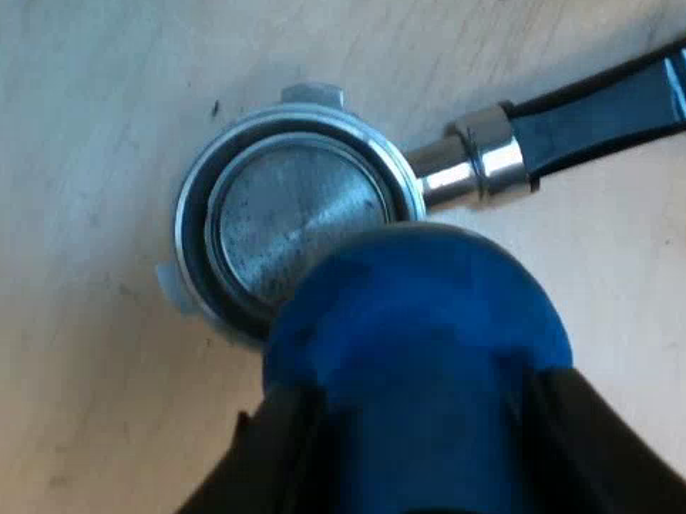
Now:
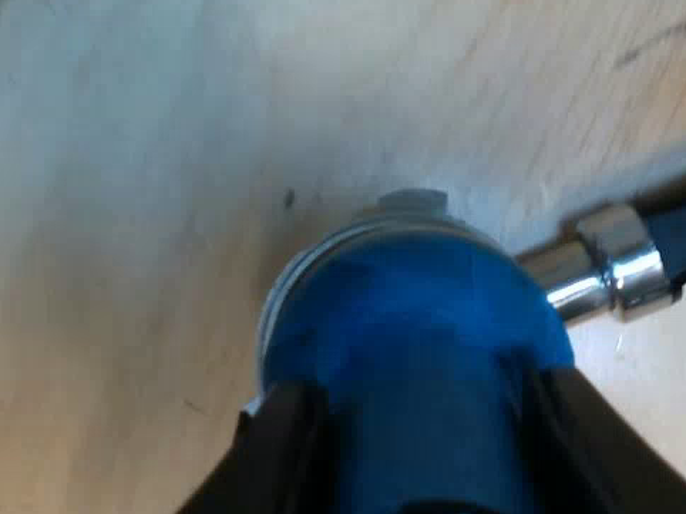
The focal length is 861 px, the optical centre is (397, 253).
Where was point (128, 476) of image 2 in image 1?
[74, 351]
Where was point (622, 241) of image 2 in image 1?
[491, 137]
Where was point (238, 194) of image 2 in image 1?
[171, 105]
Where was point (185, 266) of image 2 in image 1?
[124, 168]
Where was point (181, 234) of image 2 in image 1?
[121, 139]
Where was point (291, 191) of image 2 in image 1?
[216, 102]
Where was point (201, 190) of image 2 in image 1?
[138, 101]
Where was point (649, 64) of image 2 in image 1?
out of view
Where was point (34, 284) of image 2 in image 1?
out of view
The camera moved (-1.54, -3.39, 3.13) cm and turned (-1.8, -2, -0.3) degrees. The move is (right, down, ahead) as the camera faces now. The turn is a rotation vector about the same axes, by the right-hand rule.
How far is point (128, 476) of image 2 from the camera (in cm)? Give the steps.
In image 1: (74, 351)
Lens distortion: small
Corrected for the turn = (74, 351) rotated by (1.8, 2, 0.3) degrees = (108, 321)
Shift in y = 321 - 476 = -155 px
Pixels from centre = 321 - 253 = 68 px
Depth = (focal length × move down - pixels from centre × move ahead) / shift = (861 × (-3.39) - 68 × 3.13) / (-155) = (-2918.79 - 212.84) / (-155) = -3131.63 / (-155) = 20.2 cm
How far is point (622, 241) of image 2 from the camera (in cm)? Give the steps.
In image 1: (491, 137)
Lens distortion: small
Corrected for the turn = (491, 137) rotated by (1.8, 2, 0.3) degrees = (523, 109)
Shift in y = 109 - 241 = -132 px
Pixels from centre = 109 - 253 = -144 px
Depth = (focal length × move down - pixels from centre × move ahead) / shift = (861 × (-3.39) - (-144) × 3.13) / (-132) = (-2918.79 - (-450.72)) / (-132) = -2468.07 / (-132) = 18.7 cm
